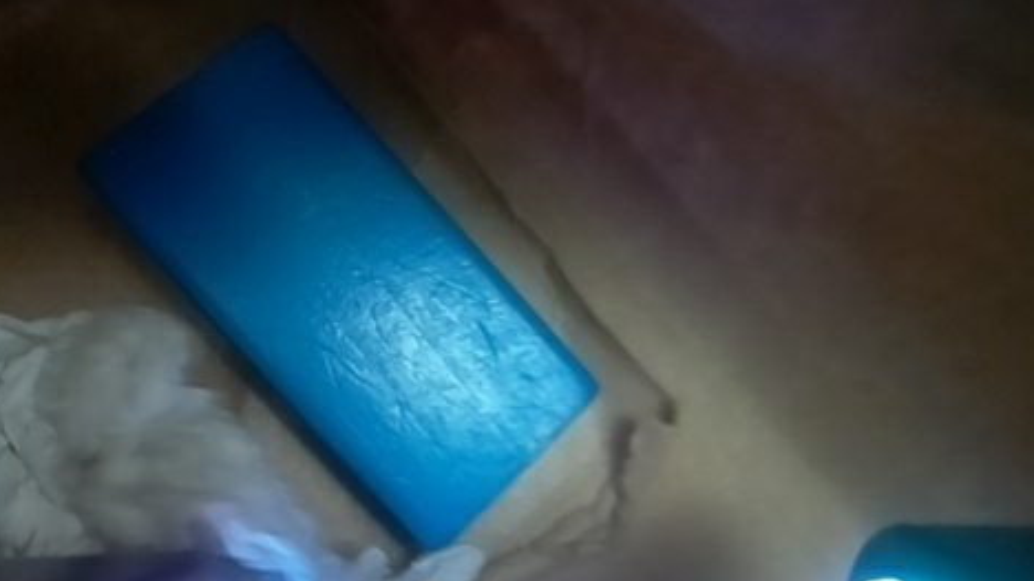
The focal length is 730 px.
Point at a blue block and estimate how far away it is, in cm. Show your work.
Position in the image: (259, 191)
Edges: (173, 94), (517, 477)
Apparent size = sqrt((517 - 173)^2 + (477 - 94)^2) = 515 px
True size ≈ 6.4 cm
Distance from the camera = focal length * true size / apparent size = 730 * 6.4 / 515 = 9.1 cm
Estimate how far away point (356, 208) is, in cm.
9.2
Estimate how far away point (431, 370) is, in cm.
9.1
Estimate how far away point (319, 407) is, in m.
0.088
